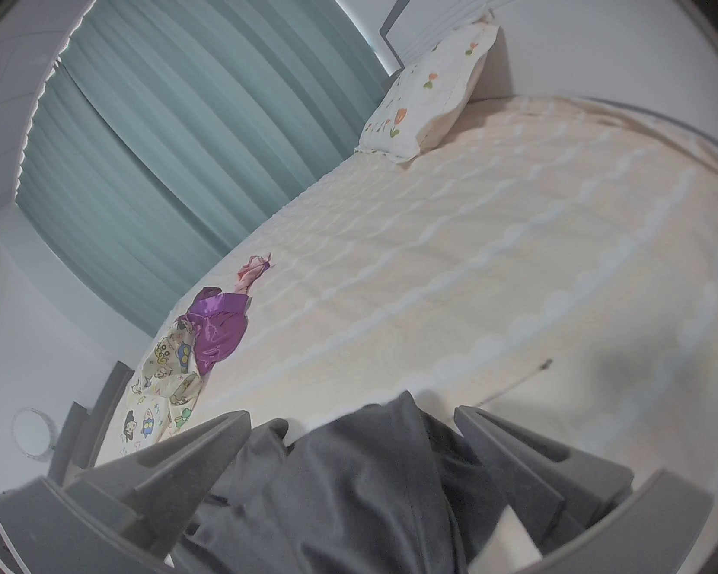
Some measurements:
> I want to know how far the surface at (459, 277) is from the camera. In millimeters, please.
Approximately 183mm.
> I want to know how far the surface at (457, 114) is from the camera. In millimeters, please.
Approximately 396mm.
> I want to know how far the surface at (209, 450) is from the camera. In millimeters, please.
Approximately 53mm.
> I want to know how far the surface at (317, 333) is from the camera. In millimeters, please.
Approximately 237mm.
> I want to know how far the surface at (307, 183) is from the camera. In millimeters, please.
Approximately 1371mm.
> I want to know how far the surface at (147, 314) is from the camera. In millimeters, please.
Approximately 1746mm.
